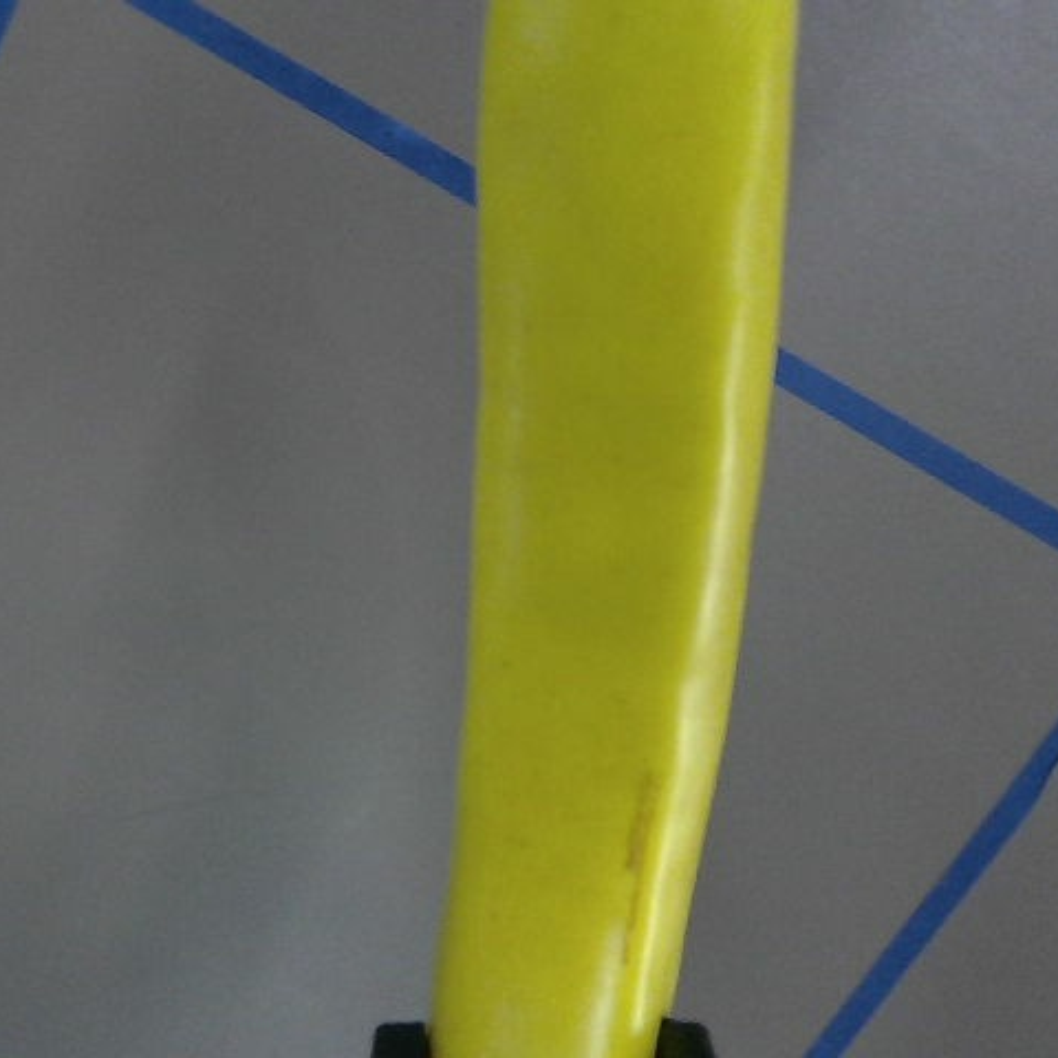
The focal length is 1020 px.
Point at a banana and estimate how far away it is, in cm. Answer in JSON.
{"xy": [633, 126], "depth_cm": 10.9}
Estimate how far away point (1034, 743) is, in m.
0.32
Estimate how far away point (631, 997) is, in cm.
13.3
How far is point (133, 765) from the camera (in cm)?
35.3
